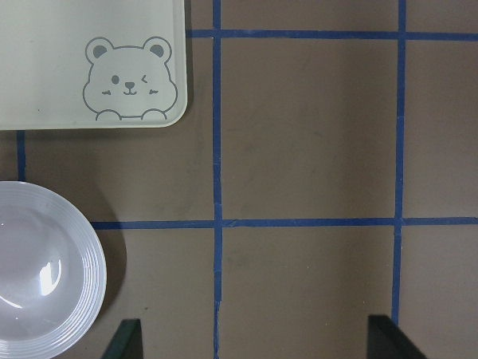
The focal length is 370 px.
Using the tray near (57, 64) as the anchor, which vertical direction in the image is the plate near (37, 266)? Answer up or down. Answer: Down
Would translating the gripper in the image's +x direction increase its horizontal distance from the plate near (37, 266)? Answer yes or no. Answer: Yes
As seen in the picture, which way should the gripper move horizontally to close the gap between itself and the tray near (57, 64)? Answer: Left
